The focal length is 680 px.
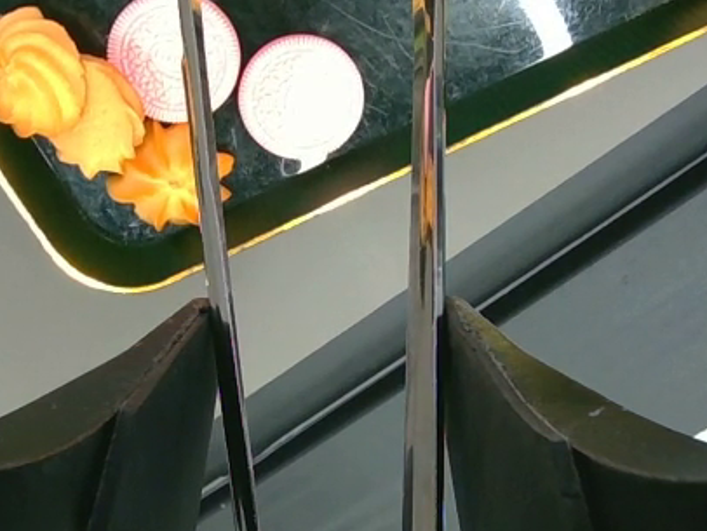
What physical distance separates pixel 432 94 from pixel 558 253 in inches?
7.51

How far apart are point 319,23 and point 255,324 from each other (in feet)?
0.41

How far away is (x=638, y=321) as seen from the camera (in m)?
0.32

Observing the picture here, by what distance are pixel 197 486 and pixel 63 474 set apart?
0.213 ft

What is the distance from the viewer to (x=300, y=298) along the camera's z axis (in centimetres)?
28.7

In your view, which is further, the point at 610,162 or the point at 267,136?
the point at 610,162

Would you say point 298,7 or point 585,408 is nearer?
point 585,408

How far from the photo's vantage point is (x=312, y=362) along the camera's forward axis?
0.31m

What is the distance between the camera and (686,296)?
0.31 m

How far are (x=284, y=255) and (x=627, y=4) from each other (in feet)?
0.53

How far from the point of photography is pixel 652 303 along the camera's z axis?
1.028ft

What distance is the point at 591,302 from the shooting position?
31.0cm

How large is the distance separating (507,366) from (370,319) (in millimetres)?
199

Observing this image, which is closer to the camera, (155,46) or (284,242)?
(155,46)

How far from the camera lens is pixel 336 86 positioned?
0.790ft

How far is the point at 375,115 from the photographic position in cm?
25.4

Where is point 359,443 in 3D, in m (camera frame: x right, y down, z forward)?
(0.003, 0.082, 0.321)

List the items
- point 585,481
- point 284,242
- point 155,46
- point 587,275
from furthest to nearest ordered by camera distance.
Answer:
point 587,275 > point 284,242 > point 155,46 > point 585,481

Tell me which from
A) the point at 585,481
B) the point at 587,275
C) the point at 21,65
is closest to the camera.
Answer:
the point at 585,481

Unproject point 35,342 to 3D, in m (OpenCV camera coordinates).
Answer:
(-0.131, 0.032, 0.276)

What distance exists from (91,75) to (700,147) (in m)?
0.25

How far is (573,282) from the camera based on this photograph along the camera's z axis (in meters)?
0.31

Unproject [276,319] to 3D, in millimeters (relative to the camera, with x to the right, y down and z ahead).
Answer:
(-33, 23, 290)
